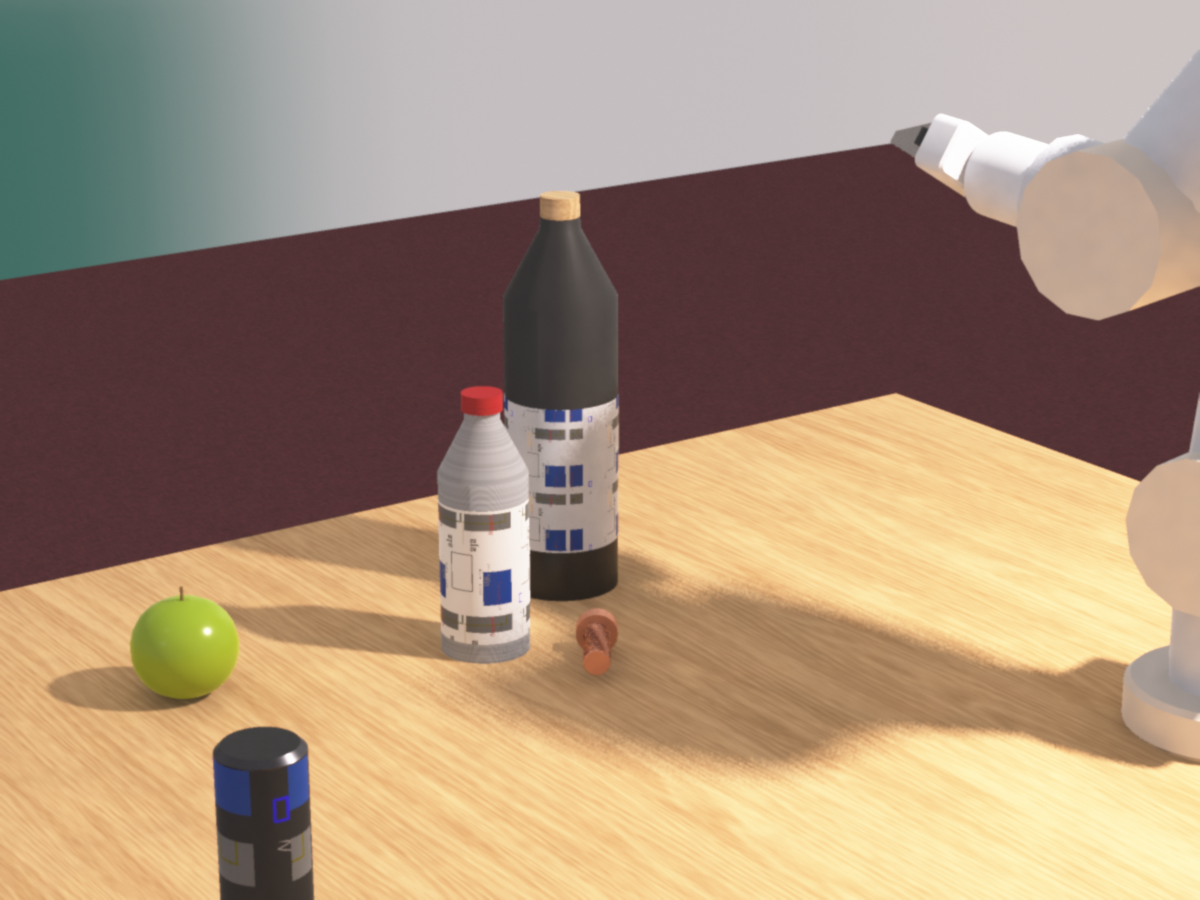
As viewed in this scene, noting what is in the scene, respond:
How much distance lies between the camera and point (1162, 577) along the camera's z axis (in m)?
1.747

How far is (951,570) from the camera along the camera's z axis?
209.6cm

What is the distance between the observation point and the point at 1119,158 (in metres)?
1.640

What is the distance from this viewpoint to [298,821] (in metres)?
1.464

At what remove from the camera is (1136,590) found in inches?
80.84

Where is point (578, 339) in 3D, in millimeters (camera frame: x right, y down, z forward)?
(-16, -83, 1970)

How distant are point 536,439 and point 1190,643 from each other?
520 millimetres

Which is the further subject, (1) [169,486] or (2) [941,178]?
(1) [169,486]

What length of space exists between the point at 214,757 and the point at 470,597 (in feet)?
1.525

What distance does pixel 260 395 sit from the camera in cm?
539.8

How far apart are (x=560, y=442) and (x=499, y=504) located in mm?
128

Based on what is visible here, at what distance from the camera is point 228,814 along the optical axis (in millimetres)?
1456

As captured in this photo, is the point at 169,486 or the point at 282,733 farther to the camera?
the point at 169,486

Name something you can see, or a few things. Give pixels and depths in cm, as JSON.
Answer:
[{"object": "bolt", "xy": [596, 639], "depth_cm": 189.7}]

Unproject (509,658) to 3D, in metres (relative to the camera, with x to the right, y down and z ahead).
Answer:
(-0.066, 0.152, 1.921)

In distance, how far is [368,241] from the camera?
6664 mm

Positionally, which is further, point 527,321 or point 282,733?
point 527,321

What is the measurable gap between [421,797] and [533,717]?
0.144 metres
